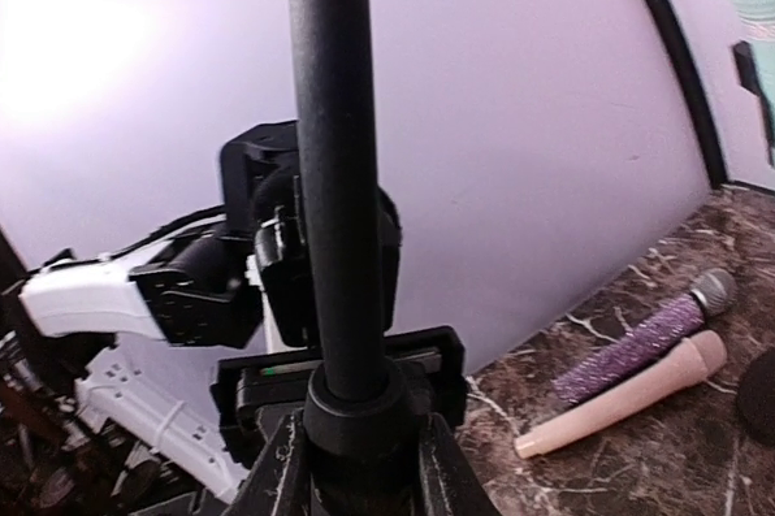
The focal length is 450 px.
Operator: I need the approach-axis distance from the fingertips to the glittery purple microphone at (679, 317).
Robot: 23.0 cm
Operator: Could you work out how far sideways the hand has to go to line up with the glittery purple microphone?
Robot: right by 33.6 cm
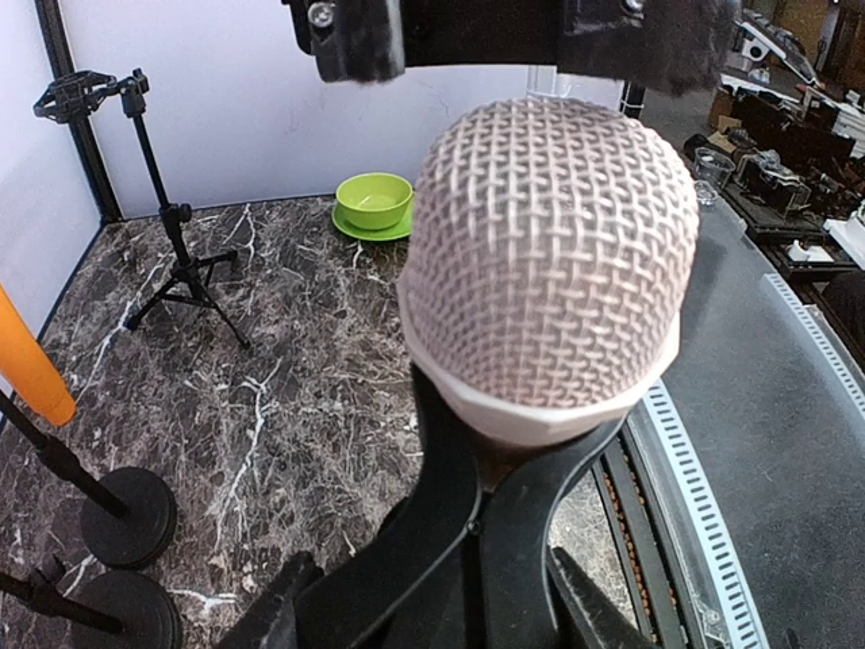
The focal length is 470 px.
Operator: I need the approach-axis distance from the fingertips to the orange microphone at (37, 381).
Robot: 12.0 cm
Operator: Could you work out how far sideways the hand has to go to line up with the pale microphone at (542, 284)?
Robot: right by 1.5 cm
